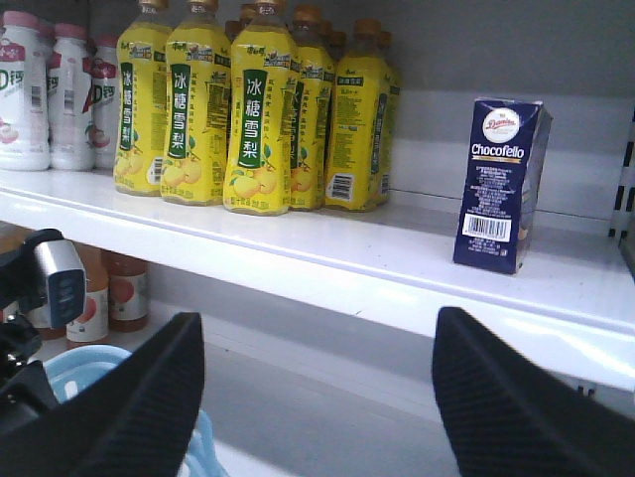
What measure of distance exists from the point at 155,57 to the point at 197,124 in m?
0.089

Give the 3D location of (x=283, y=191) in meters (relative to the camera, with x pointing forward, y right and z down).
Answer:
(0.481, -0.035, -0.035)

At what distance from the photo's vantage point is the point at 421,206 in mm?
642

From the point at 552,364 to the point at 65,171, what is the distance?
0.639 metres

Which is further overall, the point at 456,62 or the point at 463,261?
the point at 456,62

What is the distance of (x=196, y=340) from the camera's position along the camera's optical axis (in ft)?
0.357

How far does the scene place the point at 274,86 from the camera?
1.477ft

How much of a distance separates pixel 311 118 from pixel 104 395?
45.0cm

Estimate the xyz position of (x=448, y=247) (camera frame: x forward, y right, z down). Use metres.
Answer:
(0.414, 0.109, 0.018)

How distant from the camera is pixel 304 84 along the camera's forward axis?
1.623 feet

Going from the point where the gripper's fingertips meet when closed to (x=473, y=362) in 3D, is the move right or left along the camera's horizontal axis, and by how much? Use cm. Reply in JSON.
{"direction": "right", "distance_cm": 2.9}

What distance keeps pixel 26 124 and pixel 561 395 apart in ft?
2.312

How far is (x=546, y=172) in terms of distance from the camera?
57.2 cm

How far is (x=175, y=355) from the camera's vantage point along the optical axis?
95 mm

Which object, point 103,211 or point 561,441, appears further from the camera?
point 103,211

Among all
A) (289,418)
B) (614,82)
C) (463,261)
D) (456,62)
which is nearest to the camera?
(463,261)

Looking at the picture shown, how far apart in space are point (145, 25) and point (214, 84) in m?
0.103

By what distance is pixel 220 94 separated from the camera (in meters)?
0.492

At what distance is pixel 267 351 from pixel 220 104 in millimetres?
446

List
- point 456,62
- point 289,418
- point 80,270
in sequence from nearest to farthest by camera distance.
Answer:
point 80,270 → point 456,62 → point 289,418

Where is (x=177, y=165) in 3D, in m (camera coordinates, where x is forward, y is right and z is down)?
(0.493, -0.143, -0.062)

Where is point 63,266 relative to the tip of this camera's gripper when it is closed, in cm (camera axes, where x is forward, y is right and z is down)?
(17.6, -15.3, -0.6)

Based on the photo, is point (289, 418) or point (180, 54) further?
point (289, 418)

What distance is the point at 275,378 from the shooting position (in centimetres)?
76.0

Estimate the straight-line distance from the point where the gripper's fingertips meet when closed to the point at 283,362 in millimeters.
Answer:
691

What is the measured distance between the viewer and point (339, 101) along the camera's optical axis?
541mm

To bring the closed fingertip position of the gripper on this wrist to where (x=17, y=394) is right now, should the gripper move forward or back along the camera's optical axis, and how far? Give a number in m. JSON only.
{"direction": "forward", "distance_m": 0.140}
